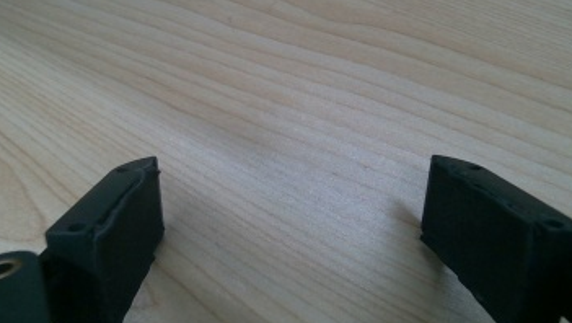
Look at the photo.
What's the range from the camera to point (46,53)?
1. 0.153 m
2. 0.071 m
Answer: 1.
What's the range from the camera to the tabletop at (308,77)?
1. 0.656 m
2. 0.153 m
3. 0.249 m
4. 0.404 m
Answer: 2.
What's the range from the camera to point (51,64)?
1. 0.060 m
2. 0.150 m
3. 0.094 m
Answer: 2.
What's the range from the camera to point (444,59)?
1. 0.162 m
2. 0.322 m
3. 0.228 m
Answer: 1.
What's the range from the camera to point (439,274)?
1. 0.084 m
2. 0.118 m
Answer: 2.
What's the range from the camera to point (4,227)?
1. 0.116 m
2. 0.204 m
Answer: 1.
